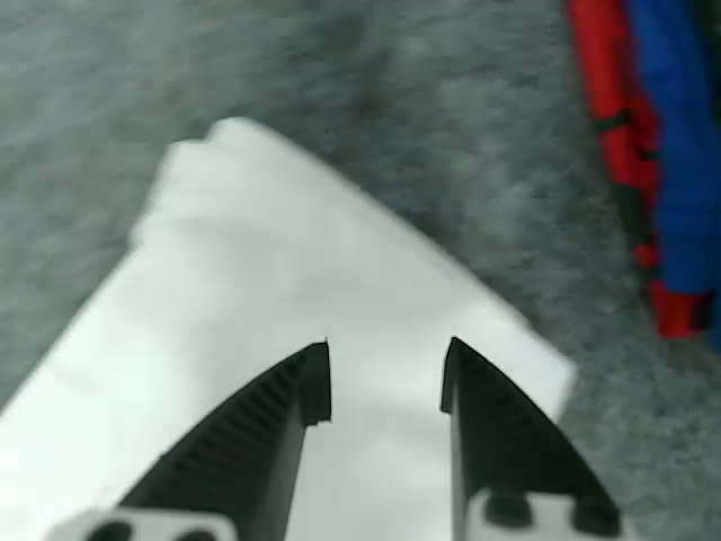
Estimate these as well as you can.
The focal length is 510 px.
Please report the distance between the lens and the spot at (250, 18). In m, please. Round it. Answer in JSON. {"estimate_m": 0.16}
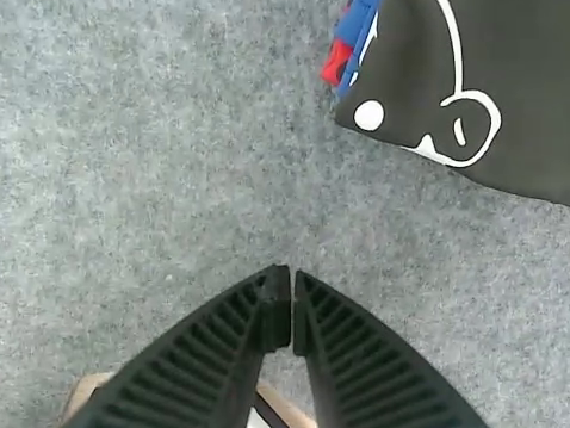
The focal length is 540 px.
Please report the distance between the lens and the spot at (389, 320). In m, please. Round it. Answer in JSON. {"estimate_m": 0.26}
